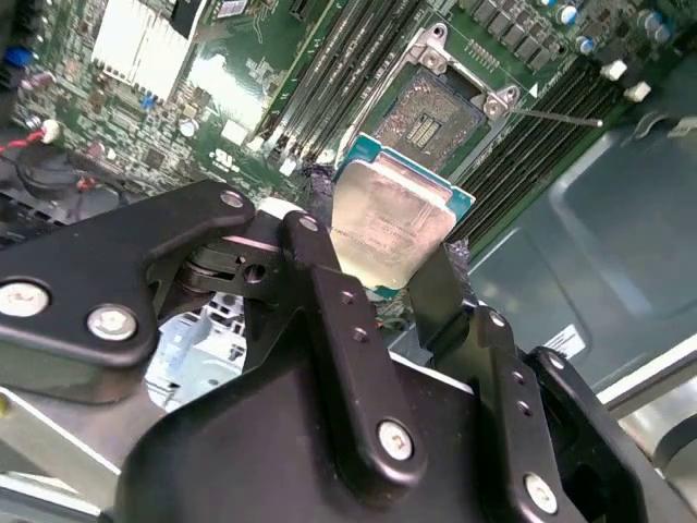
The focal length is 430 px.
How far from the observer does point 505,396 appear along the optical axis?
0.277 ft

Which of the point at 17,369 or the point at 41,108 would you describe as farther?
the point at 41,108

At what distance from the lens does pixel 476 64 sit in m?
0.24

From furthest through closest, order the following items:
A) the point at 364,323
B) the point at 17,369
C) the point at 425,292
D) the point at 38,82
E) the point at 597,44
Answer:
the point at 38,82 > the point at 597,44 > the point at 425,292 > the point at 364,323 > the point at 17,369

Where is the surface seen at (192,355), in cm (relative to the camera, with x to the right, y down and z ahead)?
(-9.5, 6.0, 26.6)

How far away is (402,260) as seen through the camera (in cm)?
15.4

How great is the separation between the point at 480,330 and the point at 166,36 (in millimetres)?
227

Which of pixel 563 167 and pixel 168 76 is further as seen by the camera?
pixel 563 167

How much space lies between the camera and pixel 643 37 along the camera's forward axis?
0.756 feet

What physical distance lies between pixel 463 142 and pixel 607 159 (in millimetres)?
85

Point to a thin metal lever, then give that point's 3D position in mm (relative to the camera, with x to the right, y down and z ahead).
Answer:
[555,117], at (110, -75, 225)

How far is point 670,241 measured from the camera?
193 millimetres

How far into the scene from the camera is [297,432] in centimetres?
6.3

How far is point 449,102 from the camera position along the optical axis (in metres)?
0.25

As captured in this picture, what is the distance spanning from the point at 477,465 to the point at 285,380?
3.6cm

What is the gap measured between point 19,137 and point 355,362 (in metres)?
0.30

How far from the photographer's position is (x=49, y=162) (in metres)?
0.28

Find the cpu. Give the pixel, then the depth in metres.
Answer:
(392, 224), 0.145 metres

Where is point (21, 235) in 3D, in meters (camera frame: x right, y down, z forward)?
(-0.171, -0.012, 0.224)
